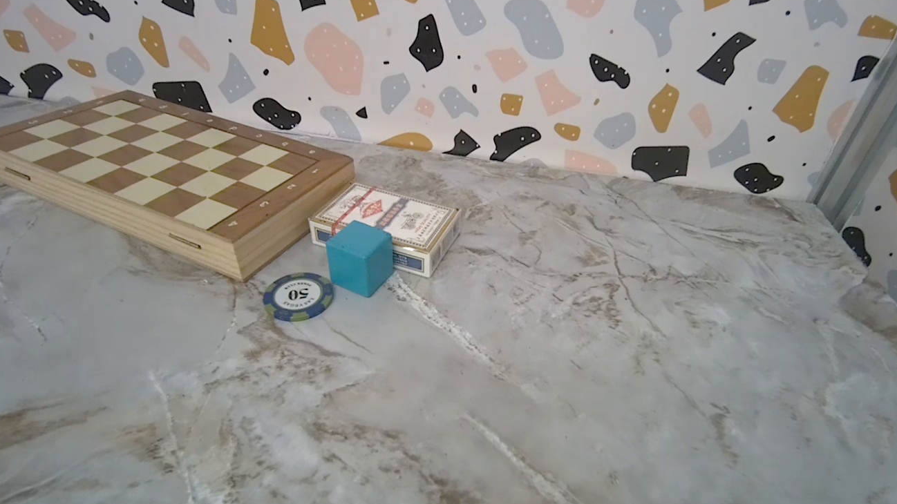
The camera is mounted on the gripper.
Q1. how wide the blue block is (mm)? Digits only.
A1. 43

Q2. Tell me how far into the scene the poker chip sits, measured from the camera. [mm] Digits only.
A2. 283

